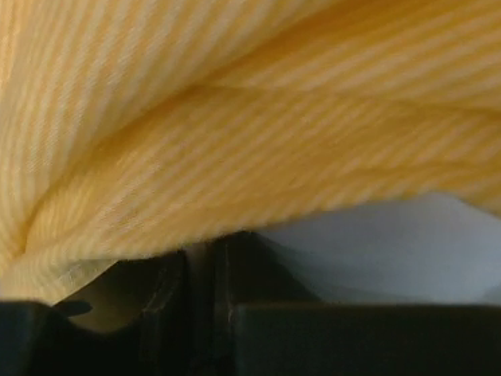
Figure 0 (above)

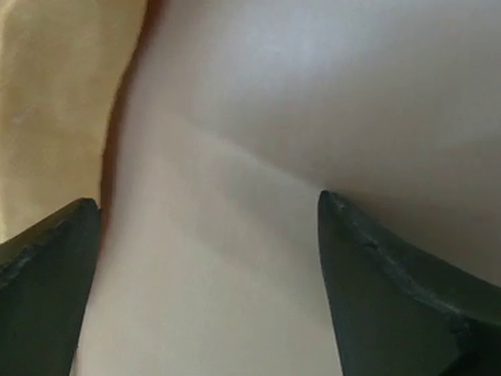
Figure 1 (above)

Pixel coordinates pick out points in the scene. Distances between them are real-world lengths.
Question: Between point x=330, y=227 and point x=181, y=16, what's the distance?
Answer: Around 3.0 in

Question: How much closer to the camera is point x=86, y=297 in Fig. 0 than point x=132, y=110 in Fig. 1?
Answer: 4.0 in

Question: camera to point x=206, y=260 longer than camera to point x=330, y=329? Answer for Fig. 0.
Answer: Yes

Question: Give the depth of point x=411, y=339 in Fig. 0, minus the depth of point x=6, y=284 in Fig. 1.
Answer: -2.1 in

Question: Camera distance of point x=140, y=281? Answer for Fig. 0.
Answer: Around 3.5 in

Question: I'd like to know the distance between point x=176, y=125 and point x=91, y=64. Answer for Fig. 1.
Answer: Around 1.3 in

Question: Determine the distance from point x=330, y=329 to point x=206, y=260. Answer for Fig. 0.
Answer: Around 2.7 in

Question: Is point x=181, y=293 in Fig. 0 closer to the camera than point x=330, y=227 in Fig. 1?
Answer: Yes

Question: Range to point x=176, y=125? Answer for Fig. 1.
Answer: Around 6.8 in

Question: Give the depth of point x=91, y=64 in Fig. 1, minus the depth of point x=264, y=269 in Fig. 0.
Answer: 2.6 in

